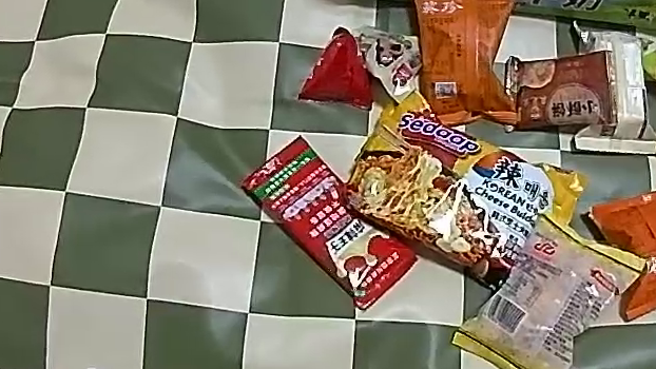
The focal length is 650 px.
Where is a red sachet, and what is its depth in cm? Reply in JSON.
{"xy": [329, 236], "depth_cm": 46.2}
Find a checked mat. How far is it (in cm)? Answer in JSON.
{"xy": [139, 144], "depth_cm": 46.9}
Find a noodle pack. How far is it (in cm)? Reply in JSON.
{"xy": [456, 197], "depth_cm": 45.8}
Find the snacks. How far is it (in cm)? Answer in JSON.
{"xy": [564, 93], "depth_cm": 49.2}
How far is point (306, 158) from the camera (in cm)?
48.6
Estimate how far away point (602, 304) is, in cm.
42.4
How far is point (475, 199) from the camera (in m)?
0.459
